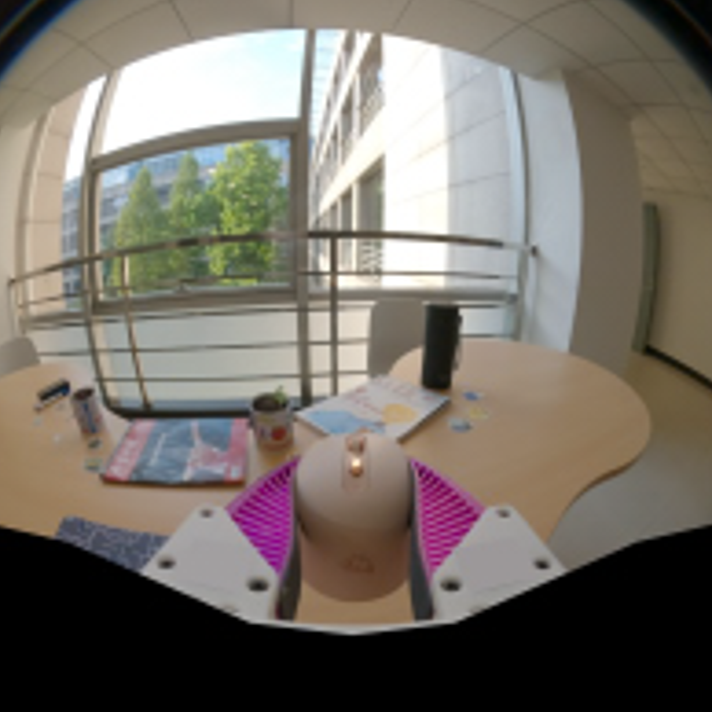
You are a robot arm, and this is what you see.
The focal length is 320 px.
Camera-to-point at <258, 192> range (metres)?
1.65 meters
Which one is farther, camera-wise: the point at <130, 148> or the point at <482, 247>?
the point at <482, 247>
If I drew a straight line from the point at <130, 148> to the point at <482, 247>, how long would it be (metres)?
2.61 meters
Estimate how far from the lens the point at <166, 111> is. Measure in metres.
1.32 meters
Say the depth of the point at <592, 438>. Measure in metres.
0.54 meters
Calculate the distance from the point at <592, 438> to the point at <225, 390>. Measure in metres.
1.99 meters
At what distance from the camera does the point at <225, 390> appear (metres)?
1.98 meters
